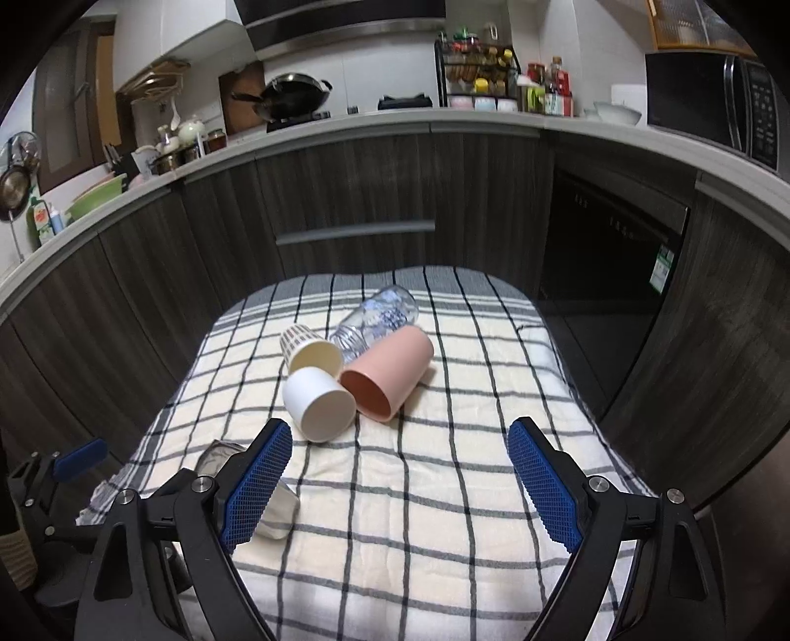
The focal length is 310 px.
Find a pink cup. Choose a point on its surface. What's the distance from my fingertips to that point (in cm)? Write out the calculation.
Where the fingertips would meet: at (403, 422), depth: about 12.9 cm
Pink cup: at (385, 374), depth: about 30.5 cm
Ahead = object depth - fingertip depth = 30.5 - 12.9 = 17.6 cm
Right of the fingertips: about -1.7 cm
Down from the fingertips: about 0.0 cm
Straight-line distance = sqrt(ahead^2 + right^2 + down^2) = sqrt(17.6^2 + (-1.7)^2 + 0.0^2) = 17.7 cm
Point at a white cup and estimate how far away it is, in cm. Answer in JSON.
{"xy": [322, 408], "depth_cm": 29.2}
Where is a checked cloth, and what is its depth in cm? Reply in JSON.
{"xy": [418, 535], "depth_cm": 23.1}
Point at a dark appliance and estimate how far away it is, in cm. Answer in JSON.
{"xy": [610, 261], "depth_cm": 56.4}
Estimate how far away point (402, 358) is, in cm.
32.8
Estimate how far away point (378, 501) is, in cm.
26.0
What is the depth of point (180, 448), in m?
0.305
